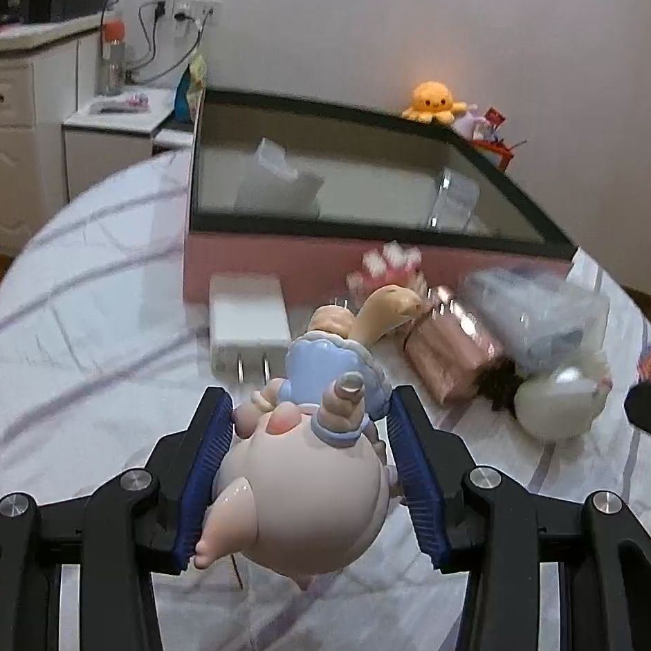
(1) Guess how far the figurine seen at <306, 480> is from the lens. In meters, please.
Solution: 0.09 meters
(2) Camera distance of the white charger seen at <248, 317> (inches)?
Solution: 8 inches
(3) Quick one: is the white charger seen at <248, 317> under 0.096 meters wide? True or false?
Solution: true
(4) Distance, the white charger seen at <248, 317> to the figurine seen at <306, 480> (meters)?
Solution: 0.13 meters
